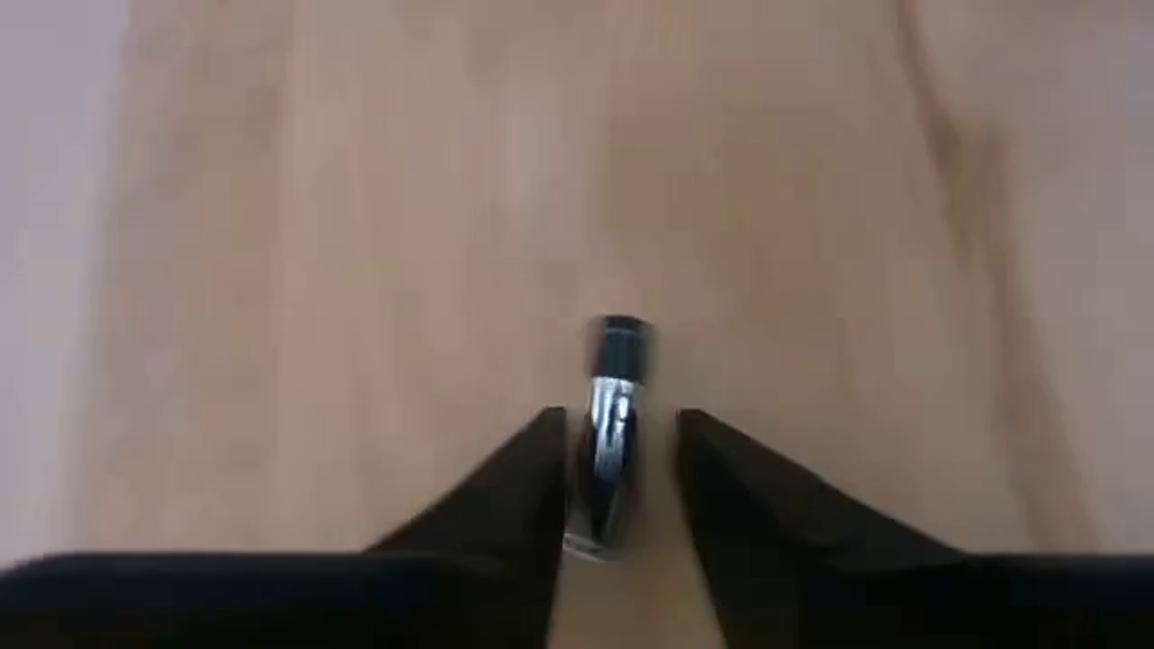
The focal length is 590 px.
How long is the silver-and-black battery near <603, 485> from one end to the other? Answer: It's 4.3 centimeters long.
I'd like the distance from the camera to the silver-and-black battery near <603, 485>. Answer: About 10.2 centimeters from the camera.
